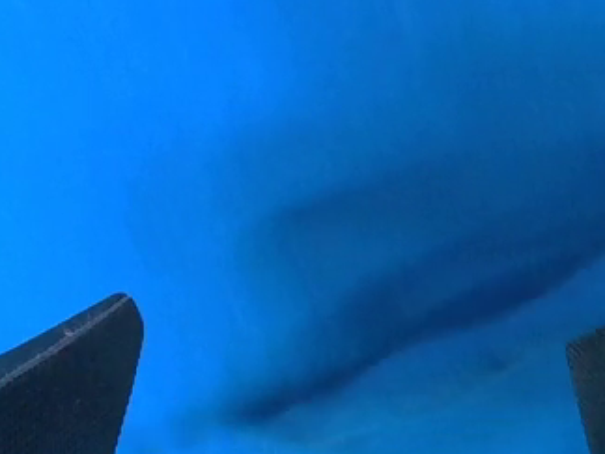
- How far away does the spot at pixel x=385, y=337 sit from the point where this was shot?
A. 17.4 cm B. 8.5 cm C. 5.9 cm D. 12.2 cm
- A
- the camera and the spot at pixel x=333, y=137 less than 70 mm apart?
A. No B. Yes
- A
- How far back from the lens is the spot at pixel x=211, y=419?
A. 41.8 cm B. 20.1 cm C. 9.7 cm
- B
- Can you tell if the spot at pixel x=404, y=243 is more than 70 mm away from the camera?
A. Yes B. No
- A
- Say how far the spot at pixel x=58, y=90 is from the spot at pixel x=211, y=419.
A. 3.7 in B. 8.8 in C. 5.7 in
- A
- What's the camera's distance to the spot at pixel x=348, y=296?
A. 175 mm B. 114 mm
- A
